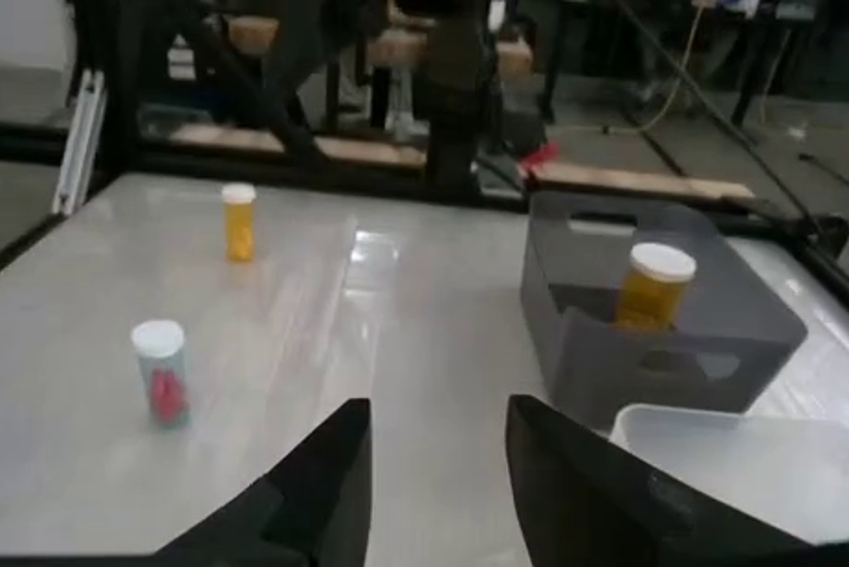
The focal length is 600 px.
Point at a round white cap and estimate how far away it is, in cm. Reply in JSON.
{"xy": [160, 336], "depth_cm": 31.7}
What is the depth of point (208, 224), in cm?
57.0
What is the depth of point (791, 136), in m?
3.699
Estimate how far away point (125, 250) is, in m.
0.516
